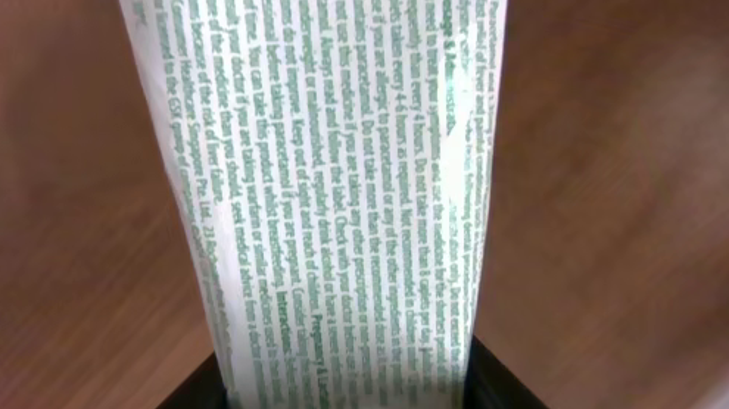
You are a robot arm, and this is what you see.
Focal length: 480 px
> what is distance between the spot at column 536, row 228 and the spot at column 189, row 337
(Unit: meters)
0.127 m.
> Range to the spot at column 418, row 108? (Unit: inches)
2.4 in.
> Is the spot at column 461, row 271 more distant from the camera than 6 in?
No.
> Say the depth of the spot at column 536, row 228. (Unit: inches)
6.1 in.
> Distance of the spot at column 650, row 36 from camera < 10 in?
Yes.
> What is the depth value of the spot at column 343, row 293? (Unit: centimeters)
6.8 cm.
